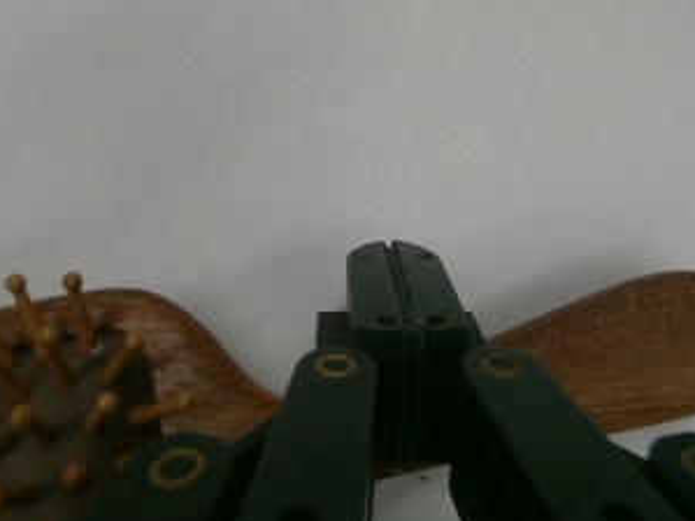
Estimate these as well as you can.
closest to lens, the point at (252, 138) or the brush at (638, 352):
The brush at (638, 352).
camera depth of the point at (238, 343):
11.2 centimetres.
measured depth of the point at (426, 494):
10.3 centimetres.
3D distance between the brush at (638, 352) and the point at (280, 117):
9.5 centimetres.
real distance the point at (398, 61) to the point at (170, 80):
6.0 centimetres.
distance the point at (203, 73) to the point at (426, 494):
11.3 centimetres.
